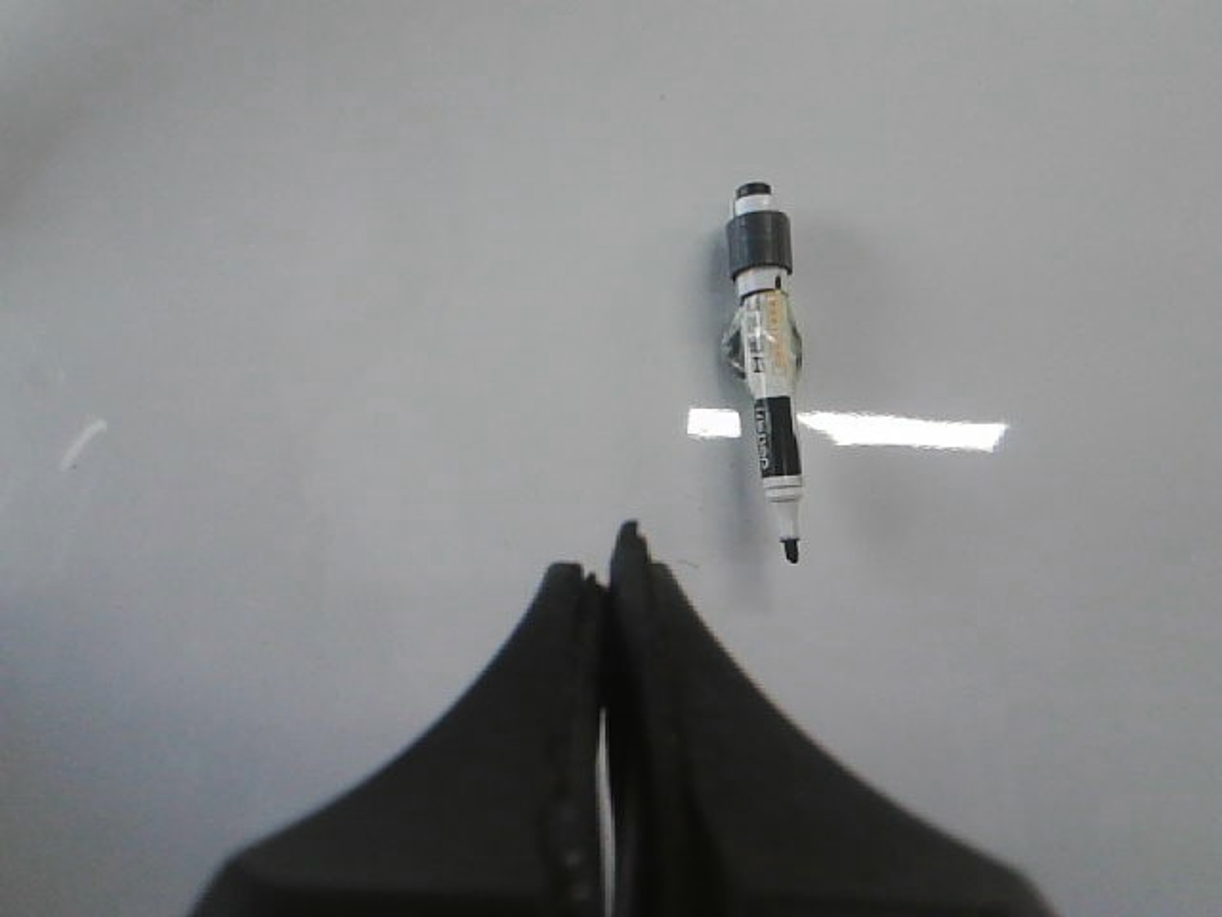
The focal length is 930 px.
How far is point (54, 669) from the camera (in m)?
0.352
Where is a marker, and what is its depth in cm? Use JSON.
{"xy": [760, 342], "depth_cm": 34.0}
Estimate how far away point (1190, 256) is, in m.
0.369
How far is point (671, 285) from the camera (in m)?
0.366
